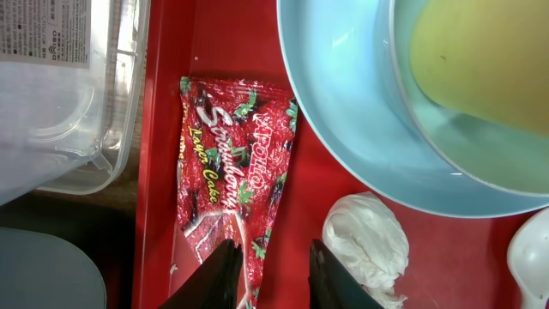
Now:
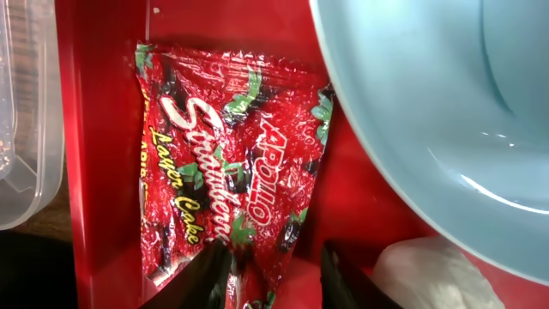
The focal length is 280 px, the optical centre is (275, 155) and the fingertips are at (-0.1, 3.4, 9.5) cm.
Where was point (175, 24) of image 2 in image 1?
[205, 65]
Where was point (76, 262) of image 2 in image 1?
[137, 214]
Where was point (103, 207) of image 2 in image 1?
[156, 178]
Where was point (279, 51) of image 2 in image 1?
[266, 78]
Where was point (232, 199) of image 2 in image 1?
[238, 172]
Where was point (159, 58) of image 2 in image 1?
[196, 84]
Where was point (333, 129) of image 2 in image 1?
[299, 125]
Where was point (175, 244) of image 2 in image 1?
[201, 203]
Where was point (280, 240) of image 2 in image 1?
[271, 194]
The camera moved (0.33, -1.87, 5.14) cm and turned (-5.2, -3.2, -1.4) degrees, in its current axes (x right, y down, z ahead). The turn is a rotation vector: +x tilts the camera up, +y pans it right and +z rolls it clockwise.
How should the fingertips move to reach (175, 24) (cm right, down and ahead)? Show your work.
In image 1: (205, 65)
Lens distortion: small
With the camera's turn undone = (205, 65) rotated by (5.2, 3.2, 1.4) degrees = (222, 36)
Shift in x = 222 - 175 = 47 px
Pixels from centre = 222 - 275 = -53 px
Depth = (focal length * move right - pixels from centre * move ahead) / shift = (280 * 0.33 - (-53) * 5.14) / 47 = (92.4 - (-272.42)) / 47 = 364.82 / 47 = 7.8 cm
Right of the camera = (x - centre x) * depth / focal length = (175 - 275) * 7.8 / 280 = -2.8 cm
Down from the camera = (y - centre y) * depth / focal length = (24 - 155) * 7.8 / 280 = -3.6 cm
From the fingertips = (right, down, depth) - fingertips = (-2.8, -3.6, 7.8) - (-0.1, 3.4, 9.5) = (-2.7, -7.0, -1.7) cm
Is that point where the fingertips would close? no
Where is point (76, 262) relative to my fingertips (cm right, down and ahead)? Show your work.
In image 1: (137, 214)
Lens distortion: small
With the camera's turn undone = (137, 214) rotated by (5.2, 3.2, 1.4) degrees = (157, 184)
Shift in x = 157 - 76 = 81 px
Pixels from centre = 157 - 275 = -118 px
Depth = (focal length * move right - pixels from centre * move ahead) / shift = (280 * 0.33 - (-118) * 5.14) / 81 = (92.4 - (-606.52)) / 81 = 698.92 / 81 = 8.6 cm
Right of the camera = (x - centre x) * depth / focal length = (76 - 275) * 8.6 / 280 = -6.1 cm
Down from the camera = (y - centre y) * depth / focal length = (262 - 155) * 8.6 / 280 = 3.3 cm
From the fingertips = (right, down, depth) - fingertips = (-6.1, 3.3, 8.6) - (-0.1, 3.4, 9.5) = (-6.0, -0.1, -0.9) cm
Is that point where the fingertips would close? no
